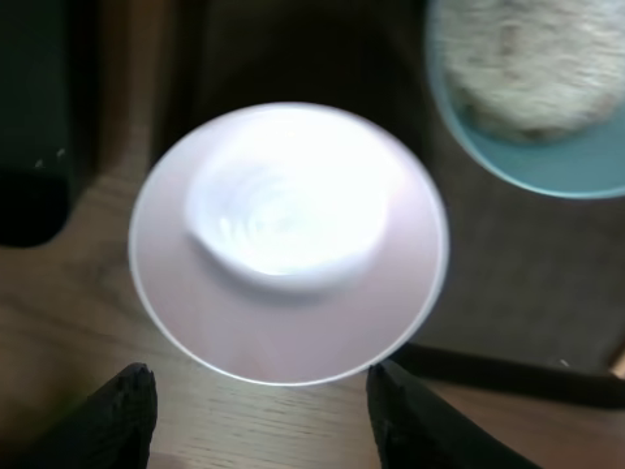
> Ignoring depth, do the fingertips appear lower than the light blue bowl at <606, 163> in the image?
yes
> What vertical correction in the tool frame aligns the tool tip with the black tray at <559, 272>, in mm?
down: 37
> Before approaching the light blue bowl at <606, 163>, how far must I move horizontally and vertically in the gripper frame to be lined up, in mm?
right: 131 / up: 28
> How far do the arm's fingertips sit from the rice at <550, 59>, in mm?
162
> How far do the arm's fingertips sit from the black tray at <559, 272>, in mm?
190
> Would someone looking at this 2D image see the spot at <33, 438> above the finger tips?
no
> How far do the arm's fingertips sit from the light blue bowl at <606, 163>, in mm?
157
